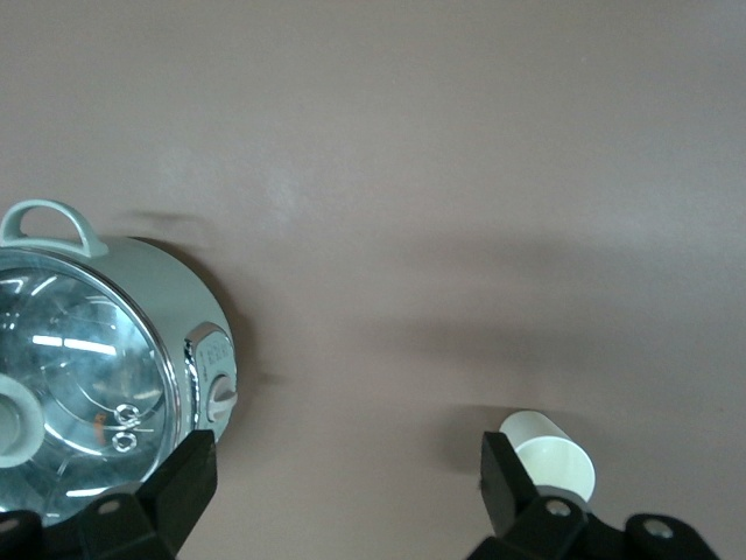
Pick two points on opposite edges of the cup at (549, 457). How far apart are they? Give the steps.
Physical size ≈ 9.8 cm
Edge pixels: (506, 419), (590, 494)
Size in the image = √((590 - 506)² + (494 - 419)²) = 113 px
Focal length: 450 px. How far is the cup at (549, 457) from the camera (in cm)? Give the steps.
Depth = focal length · physical size / size in the image = 450 · 9.8 / 113 = 39.0 cm
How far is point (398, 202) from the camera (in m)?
0.45
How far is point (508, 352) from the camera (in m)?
0.46
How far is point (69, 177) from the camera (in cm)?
45.9
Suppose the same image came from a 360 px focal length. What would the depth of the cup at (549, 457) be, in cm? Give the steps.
Depth = focal length · physical size / size in the image = 360 · 9.8 / 113 = 31.2 cm
